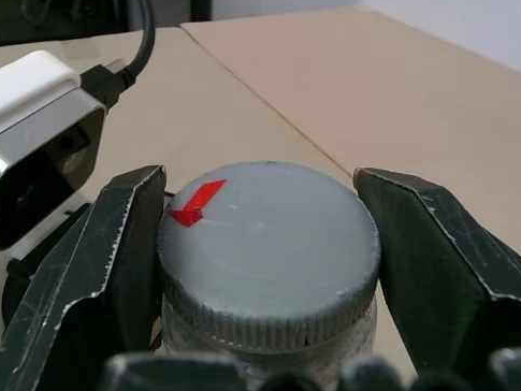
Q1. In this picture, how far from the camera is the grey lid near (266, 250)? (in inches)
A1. 3.2 inches, roughly.

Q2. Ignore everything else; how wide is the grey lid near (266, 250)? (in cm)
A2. Probably around 4.2 centimeters.

